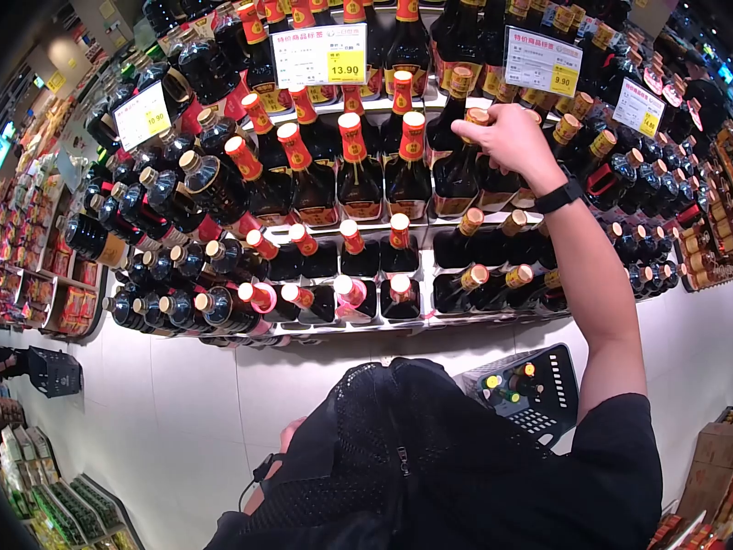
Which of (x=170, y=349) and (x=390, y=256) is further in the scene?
(x=170, y=349)

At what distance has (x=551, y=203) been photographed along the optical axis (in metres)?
0.271

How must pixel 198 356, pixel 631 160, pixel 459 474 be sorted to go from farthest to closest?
pixel 198 356
pixel 631 160
pixel 459 474

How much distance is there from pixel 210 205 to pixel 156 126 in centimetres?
21.8

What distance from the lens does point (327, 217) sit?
55.2cm

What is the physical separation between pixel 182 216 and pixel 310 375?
3.784 ft

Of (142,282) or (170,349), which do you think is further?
(170,349)

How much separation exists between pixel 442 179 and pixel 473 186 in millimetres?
59

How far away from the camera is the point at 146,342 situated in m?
1.668

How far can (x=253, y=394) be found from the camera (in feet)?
4.858

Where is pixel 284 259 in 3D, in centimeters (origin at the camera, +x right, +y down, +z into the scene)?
(-18.5, -3.7, 62.3)

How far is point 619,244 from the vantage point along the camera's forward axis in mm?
500

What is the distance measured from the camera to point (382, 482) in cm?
21.3

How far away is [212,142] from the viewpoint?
44.4 centimetres

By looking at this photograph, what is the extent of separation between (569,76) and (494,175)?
0.253 meters

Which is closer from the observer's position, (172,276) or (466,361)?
(172,276)

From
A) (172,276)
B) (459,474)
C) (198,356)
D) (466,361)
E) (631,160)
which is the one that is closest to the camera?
(459,474)

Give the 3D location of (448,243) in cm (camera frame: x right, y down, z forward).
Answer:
(16.3, -6.4, 55.0)

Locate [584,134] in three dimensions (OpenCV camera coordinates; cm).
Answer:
(47.2, -31.8, 43.0)

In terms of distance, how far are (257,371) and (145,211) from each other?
125.6 cm

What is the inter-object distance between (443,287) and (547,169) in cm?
32.9

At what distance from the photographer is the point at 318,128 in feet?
1.613

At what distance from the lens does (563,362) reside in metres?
0.971
